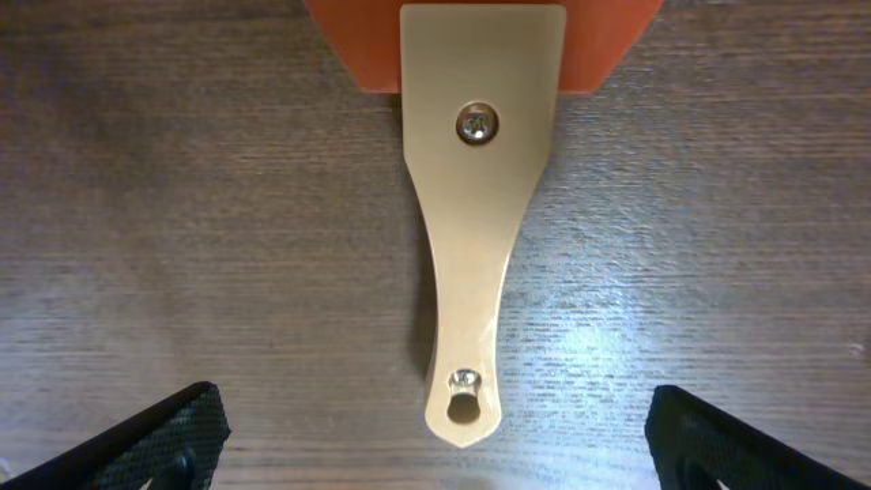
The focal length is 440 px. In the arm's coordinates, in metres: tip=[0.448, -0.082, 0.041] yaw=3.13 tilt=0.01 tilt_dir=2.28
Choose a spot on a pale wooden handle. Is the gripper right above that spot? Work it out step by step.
Pale wooden handle: pixel (479, 245)
Spot straight below the gripper: (431, 321)
Offset right in the picture: about 0.013 m
Offset up in the picture: about 0.023 m
Picture right, in the arm's axes = (cos(yaw), sin(yaw)) = (cos(3.13), sin(3.13)) = (-1.000, 0.012)
Picture up, in the arm's axes = (-sin(yaw), cos(yaw)) = (-0.012, -1.000)
Move = offset right * picture right + offset up * picture up = 0.013 * (-1.000, 0.012) + 0.023 * (-0.012, -1.000) = (-0.013, -0.023) m
Target = tip + move = (0.448, -0.082) + (-0.013, -0.023) = (0.435, -0.105) m
Distance to move = sqrt((-0.013)^2 + (-0.023)^2) = 0.026 m
Lined up (within 0.02 m)? 0.026 >= 0.02, so no
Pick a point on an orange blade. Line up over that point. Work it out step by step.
Orange blade: pixel (355, 42)
Spot straight below the gripper: (431, 321)
Offset right in the picture: about -0.016 m
Offset up in the picture: about 0.071 m
Picture right, in the arm's axes = (cos(yaw), sin(yaw)) = (cos(3.13), sin(3.13)) = (-1.000, 0.012)
Picture up, in the arm's axes = (-sin(yaw), cos(yaw)) = (-0.012, -1.000)
Move = offset right * picture right + offset up * picture up = -0.016 * (-1.000, 0.012) + 0.071 * (-0.012, -1.000) = (0.015, -0.071) m
Target = tip + move = (0.448, -0.082) + (0.015, -0.071) = (0.463, -0.153) m
Distance to move = sqrt(0.015^2 + (-0.071)^2) = 0.073 m
Lined up before moving (within 0.02 m)? 0.073 >= 0.02, so no
